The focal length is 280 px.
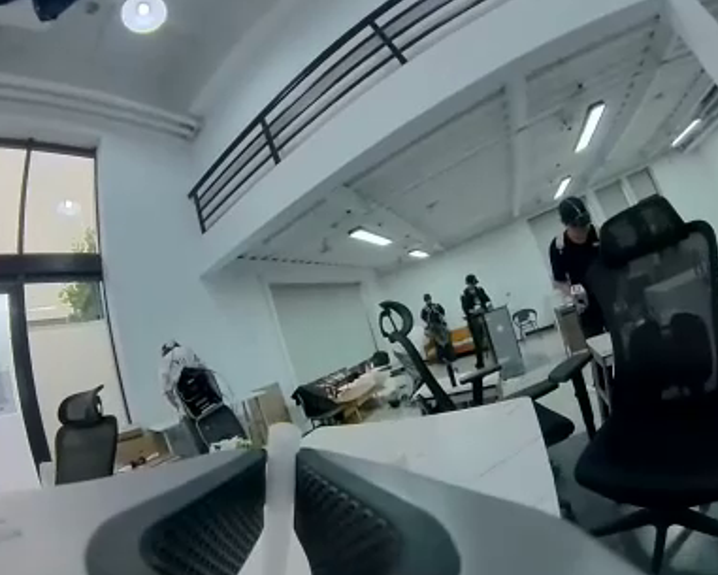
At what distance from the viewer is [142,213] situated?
9.189 ft

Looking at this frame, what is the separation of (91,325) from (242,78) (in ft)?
11.80

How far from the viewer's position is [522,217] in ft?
18.01

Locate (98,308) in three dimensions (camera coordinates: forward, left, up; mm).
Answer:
(2275, 2812, -182)

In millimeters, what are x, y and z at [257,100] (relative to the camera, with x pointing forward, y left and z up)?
(2981, 1097, 2286)

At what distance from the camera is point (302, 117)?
262.9 centimetres

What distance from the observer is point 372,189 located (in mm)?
3313

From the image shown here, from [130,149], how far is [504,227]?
255.98 inches

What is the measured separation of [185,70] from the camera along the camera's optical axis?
3090 millimetres

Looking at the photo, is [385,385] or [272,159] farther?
[385,385]

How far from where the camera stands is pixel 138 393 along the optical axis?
2.16 meters

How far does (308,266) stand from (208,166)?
2.50m

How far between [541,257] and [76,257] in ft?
23.86

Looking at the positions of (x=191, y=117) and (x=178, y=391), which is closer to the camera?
(x=178, y=391)

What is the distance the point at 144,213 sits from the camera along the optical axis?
111.18 inches

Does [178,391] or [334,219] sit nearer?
[178,391]

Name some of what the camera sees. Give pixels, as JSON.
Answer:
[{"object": "white straw", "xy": [277, 557]}]

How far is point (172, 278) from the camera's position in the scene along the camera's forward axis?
2913 mm
